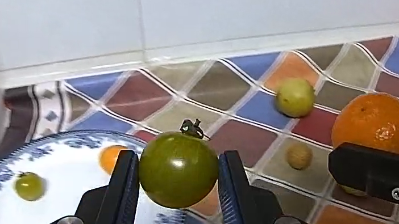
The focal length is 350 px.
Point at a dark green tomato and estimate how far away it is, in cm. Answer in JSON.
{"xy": [177, 169], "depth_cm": 11.2}
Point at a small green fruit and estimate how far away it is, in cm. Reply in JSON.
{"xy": [29, 186], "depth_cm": 30.0}
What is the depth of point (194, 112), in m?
0.44
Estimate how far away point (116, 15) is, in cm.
43.7
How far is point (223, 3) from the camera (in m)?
0.46
